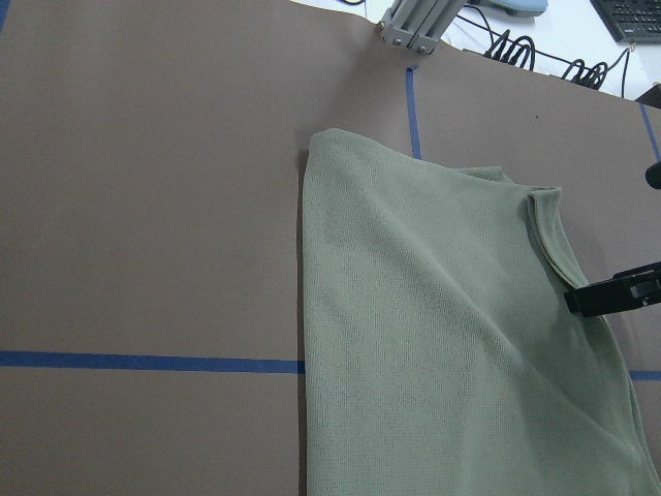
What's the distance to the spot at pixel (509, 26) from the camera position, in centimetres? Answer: about 83.6 centimetres
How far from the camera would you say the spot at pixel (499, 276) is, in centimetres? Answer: about 48.7 centimetres
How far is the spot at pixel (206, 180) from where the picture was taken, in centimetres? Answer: about 41.3 centimetres
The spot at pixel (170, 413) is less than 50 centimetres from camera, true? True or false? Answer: true
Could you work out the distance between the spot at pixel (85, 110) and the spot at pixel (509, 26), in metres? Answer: about 0.729 metres
